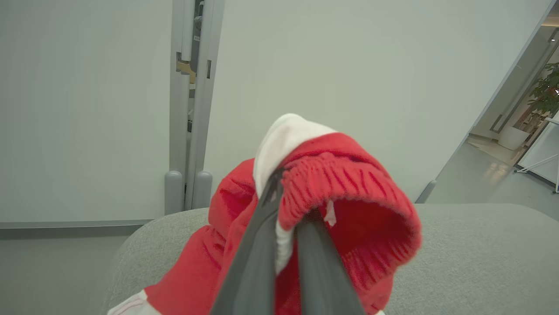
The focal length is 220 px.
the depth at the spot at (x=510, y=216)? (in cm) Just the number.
46.9
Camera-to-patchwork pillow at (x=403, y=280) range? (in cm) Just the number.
not in frame
